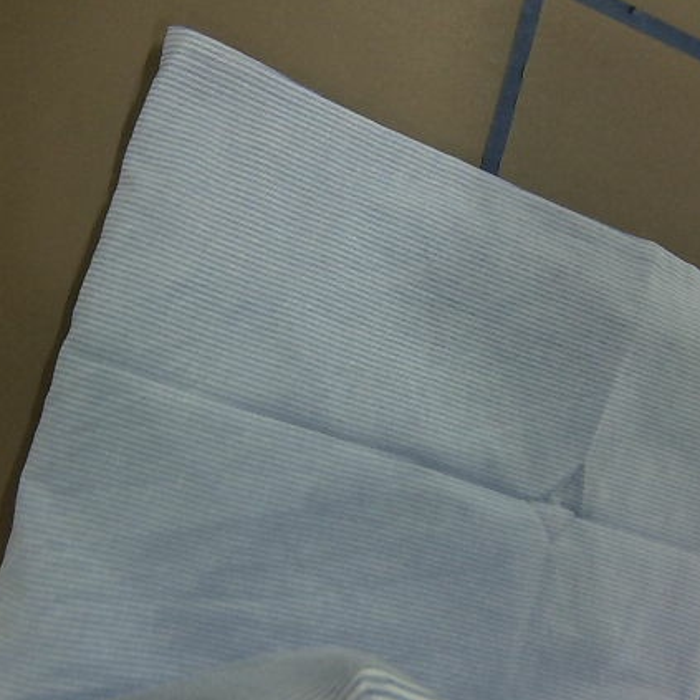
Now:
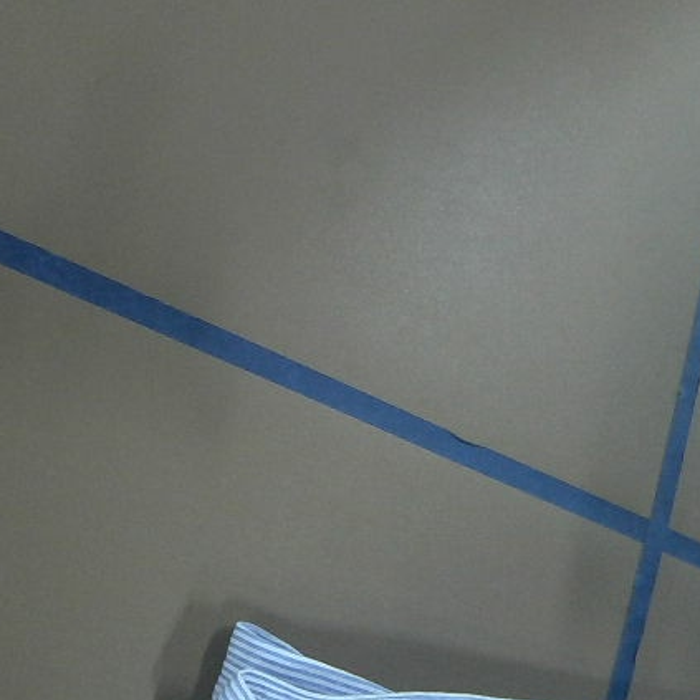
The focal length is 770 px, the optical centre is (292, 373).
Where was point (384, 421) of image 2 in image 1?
out of view
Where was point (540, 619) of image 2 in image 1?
[430, 33]
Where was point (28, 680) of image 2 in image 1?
out of view
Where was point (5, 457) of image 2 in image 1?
out of view
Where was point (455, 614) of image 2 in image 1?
[352, 22]
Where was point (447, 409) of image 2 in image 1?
out of view
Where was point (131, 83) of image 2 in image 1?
out of view
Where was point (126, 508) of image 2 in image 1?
out of view
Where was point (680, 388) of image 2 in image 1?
out of view
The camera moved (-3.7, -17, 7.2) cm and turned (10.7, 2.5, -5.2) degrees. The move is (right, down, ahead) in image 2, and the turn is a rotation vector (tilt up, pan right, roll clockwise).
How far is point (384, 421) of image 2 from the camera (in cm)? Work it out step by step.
Same point in image 1: out of view, so can't triangulate
Depth ~ 27.5 cm
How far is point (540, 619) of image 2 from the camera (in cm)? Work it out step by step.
Same point in image 1: (430, 33)
Lens distortion: small
Corrected for the turn = (430, 33) rotated by (-10.7, -2.5, 5.2) degrees = (410, 206)
Parallax in y = 206 - 619 = -413 px
Pixels from centre = 206 - 373 = -167 px
Depth = (focal length * move down - pixels from centre * move ahead) / parallax = (770 * (-17) - (-167) * 7.2) / (-413) = (-13090 - (-1202.4)) / (-413) = -11887.6 / (-413) = 28.8 cm
